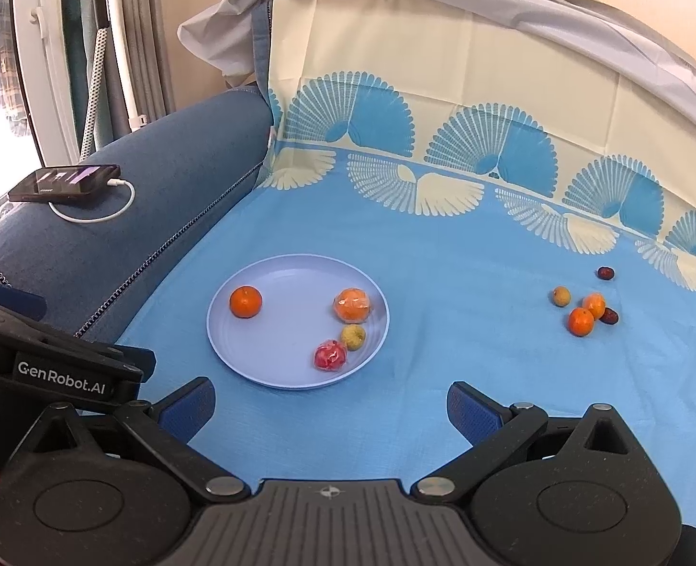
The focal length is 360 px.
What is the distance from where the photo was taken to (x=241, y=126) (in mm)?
600

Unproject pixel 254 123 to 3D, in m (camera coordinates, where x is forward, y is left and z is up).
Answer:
(0.633, 0.179, 0.312)

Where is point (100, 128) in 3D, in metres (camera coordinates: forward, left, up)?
(0.704, 0.636, 0.414)

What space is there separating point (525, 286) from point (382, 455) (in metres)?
0.325

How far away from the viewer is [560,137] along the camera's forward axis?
580 mm

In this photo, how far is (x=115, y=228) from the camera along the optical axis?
351 mm

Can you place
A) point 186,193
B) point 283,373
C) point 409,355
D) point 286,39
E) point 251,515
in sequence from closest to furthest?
1. point 251,515
2. point 283,373
3. point 409,355
4. point 186,193
5. point 286,39

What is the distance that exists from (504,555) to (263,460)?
28.6 centimetres

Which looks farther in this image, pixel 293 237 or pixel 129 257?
pixel 293 237

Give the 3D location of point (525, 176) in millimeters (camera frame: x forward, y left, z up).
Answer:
(639, -359, 218)

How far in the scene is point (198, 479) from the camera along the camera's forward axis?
0.181 ft

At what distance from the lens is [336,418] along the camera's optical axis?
0.316m

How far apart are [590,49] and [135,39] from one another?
1106 millimetres

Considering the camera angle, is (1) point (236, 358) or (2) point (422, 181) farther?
(2) point (422, 181)

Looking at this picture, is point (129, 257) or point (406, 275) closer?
point (129, 257)

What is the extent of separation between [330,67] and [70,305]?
618mm

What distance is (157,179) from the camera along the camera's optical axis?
1.378ft

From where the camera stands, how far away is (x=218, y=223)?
537mm

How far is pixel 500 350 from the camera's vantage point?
1.264ft

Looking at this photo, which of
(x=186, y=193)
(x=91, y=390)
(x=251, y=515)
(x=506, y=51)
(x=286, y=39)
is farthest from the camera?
(x=286, y=39)

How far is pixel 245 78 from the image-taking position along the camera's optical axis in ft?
2.417

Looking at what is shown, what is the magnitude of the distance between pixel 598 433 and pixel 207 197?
0.566 meters

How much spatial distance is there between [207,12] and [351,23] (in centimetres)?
31.6
